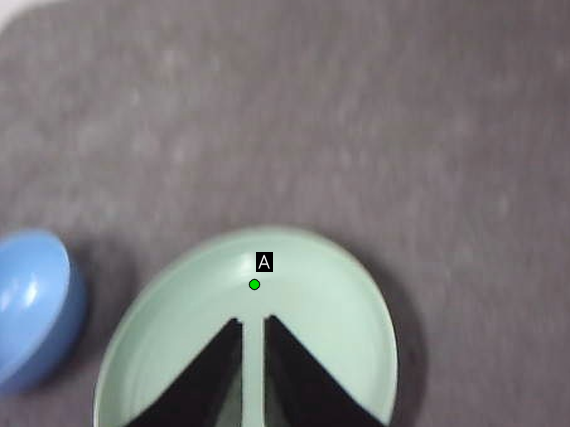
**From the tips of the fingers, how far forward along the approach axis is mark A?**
24.8 cm

